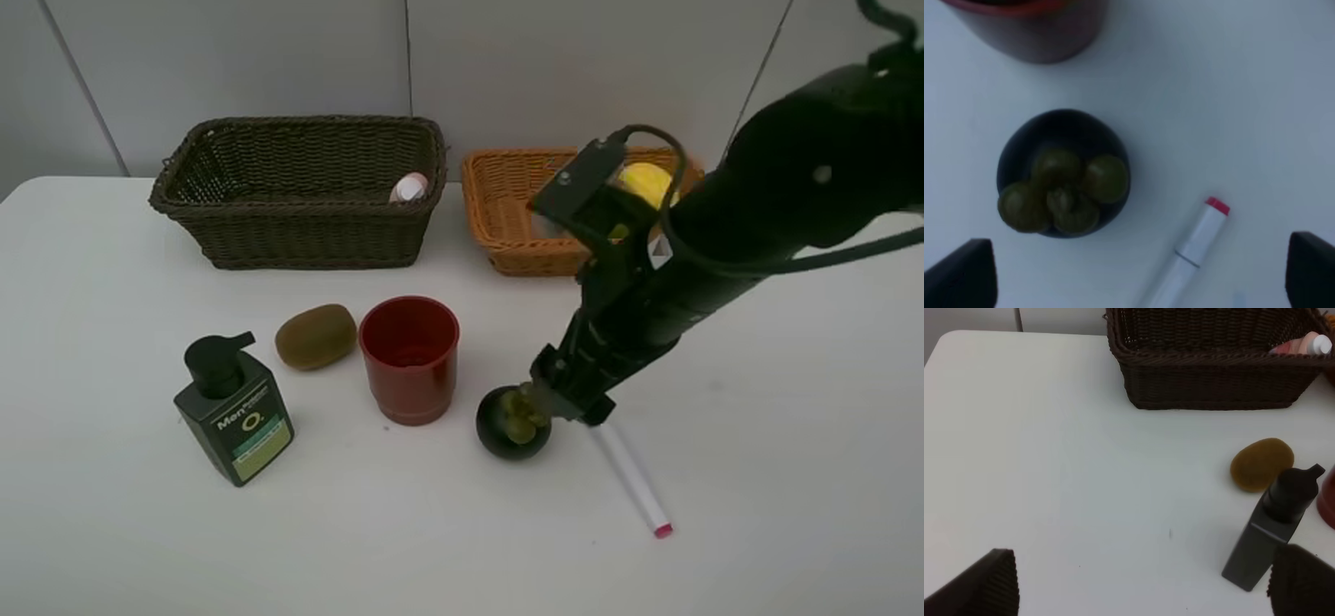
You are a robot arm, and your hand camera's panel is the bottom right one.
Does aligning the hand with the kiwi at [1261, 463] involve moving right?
yep
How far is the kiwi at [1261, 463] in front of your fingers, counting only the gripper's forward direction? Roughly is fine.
around 34 centimeters
